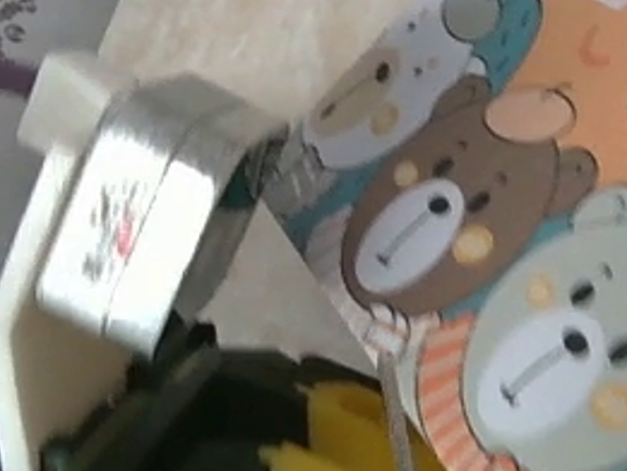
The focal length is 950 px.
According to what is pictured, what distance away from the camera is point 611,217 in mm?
152

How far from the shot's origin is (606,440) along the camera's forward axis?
0.132 meters

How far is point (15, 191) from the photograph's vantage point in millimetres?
768

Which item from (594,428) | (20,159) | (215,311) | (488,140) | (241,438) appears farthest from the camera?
(20,159)

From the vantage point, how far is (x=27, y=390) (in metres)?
0.174

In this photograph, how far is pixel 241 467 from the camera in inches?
6.83

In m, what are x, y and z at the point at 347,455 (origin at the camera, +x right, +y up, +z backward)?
(0.007, -0.046, -0.200)

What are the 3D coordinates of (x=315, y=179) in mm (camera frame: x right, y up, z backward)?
(1, 13, -217)

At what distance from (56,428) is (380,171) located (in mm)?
82

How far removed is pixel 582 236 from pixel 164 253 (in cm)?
6.8

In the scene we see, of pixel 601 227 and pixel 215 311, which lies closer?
pixel 601 227

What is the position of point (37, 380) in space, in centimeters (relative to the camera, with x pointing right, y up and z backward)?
(-4.9, -2.6, -17.6)

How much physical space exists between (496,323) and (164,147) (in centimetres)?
6.1

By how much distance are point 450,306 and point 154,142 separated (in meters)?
0.058

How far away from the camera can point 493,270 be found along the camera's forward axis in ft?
0.540

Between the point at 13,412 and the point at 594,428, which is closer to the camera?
the point at 594,428

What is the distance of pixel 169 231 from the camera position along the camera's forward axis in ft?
0.499

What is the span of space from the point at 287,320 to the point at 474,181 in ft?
0.697

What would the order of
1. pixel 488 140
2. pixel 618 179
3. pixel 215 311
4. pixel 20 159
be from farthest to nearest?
pixel 20 159, pixel 215 311, pixel 488 140, pixel 618 179

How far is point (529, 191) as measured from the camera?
0.168 metres

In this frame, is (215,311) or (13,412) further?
(215,311)

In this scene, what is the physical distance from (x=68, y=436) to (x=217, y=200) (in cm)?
6.2

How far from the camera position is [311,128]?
0.752 feet
